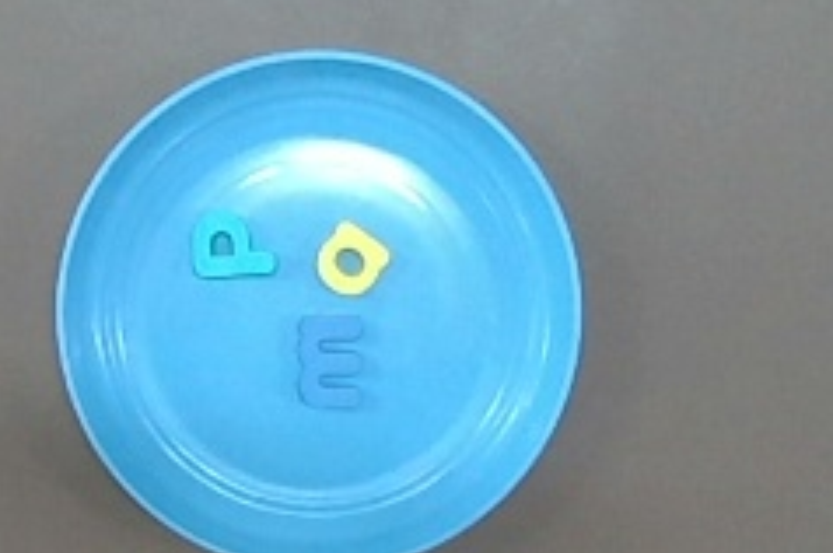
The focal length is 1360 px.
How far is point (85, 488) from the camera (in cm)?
55.0
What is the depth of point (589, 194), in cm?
52.4
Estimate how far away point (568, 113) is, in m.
0.518
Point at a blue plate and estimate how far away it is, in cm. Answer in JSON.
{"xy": [323, 292], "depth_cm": 52.9}
